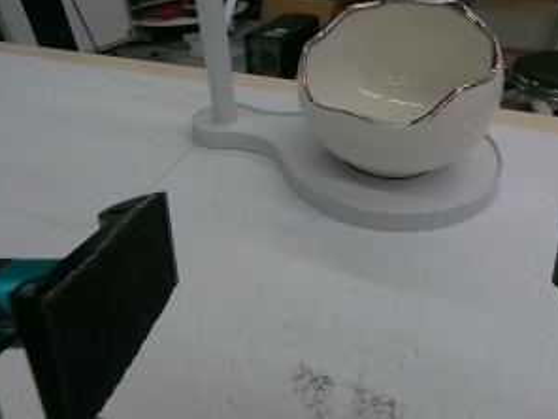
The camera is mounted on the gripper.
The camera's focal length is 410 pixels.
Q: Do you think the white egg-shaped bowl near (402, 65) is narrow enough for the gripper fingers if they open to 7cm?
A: No.
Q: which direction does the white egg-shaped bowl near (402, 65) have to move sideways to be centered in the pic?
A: Left.
